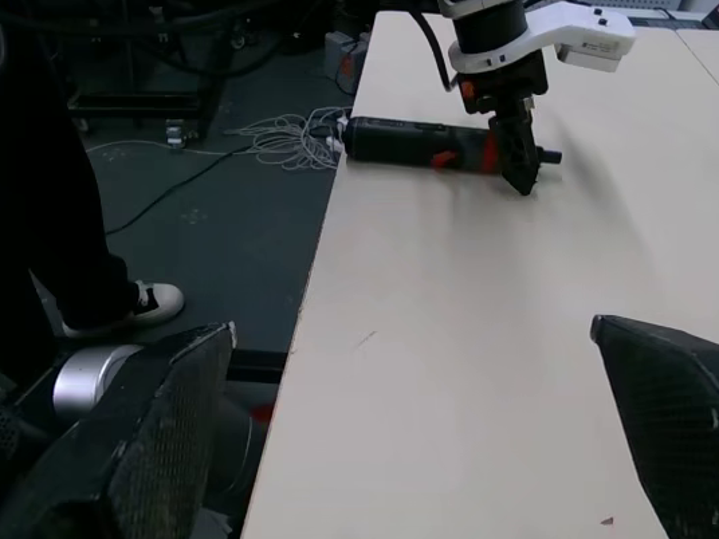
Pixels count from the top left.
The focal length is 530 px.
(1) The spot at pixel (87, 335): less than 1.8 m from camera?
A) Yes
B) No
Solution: A
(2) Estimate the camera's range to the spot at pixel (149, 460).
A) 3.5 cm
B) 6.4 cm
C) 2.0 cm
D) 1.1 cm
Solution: B
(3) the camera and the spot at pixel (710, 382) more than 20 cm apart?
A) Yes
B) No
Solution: B
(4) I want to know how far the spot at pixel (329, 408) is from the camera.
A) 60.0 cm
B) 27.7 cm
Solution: B
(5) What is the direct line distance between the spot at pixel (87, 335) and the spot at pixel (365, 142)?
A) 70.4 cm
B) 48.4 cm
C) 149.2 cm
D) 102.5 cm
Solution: D
